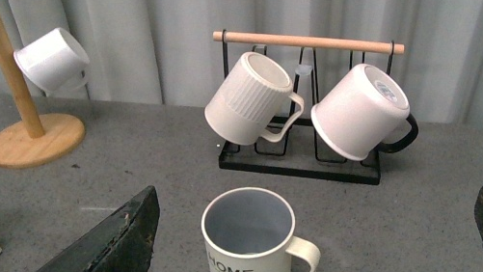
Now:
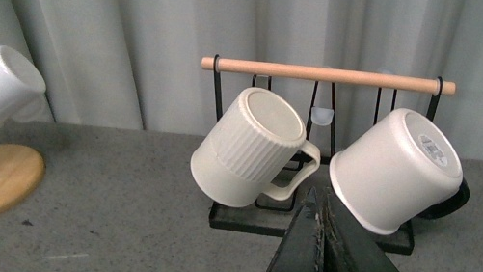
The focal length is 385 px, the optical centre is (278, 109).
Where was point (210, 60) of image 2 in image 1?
[219, 33]
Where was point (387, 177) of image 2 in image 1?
[351, 110]
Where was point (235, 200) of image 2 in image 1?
[240, 137]
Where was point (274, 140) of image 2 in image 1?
[267, 85]
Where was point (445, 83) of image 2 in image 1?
[396, 45]
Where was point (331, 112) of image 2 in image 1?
[310, 67]
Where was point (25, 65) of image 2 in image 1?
[76, 43]
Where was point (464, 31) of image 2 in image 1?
[422, 15]
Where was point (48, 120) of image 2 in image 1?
[84, 97]
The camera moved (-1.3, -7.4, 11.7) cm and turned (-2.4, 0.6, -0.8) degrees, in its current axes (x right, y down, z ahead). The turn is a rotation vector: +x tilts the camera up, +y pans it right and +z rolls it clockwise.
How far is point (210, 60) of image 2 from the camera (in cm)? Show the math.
Same point in image 1: (219, 33)
Lens distortion: small
Corrected for the turn = (219, 33) rotated by (2.4, -0.6, 0.8) degrees = (215, 15)
Parallax in y = 15 − 60 = -45 px
Pixels from centre = 15 − 109 = -94 px
Depth = (focal length × move down − pixels from centre × move ahead) ÷ parallax = (385 × (-7.4) − (-94) × 11.7) ÷ (-45) = (-2849 − (-1099.8)) ÷ (-45) = -1749.2 ÷ (-45) = 38.9 cm
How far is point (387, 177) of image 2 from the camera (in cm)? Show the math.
Same point in image 1: (351, 110)
Lens distortion: small
Corrected for the turn = (351, 110) rotated by (2.4, -0.6, 0.8) degrees = (347, 95)
Parallax in y = 95 − 177 = -82 px
Pixels from centre = 95 − 109 = -14 px
Depth = (focal length × move down − pixels from centre × move ahead) ÷ parallax = (385 × (-7.4) − (-14) × 11.7) ÷ (-82) = (-2849 − (-163.8)) ÷ (-82) = -2685.2 ÷ (-82) = 32.7 cm
